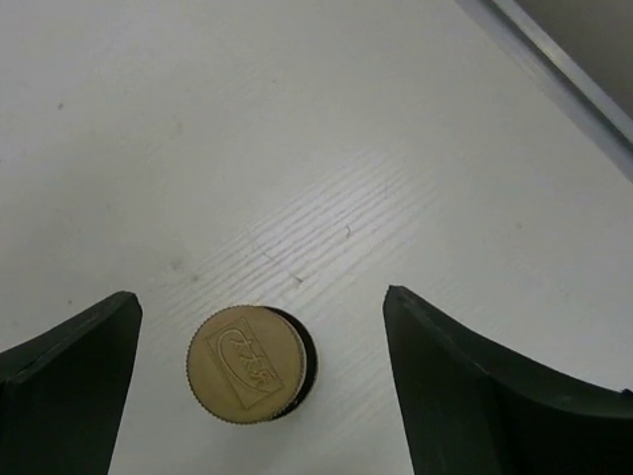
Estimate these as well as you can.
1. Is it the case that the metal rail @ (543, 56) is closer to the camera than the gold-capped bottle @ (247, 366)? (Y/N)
N
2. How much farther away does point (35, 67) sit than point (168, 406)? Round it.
4 cm
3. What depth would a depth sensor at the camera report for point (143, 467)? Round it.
26 cm
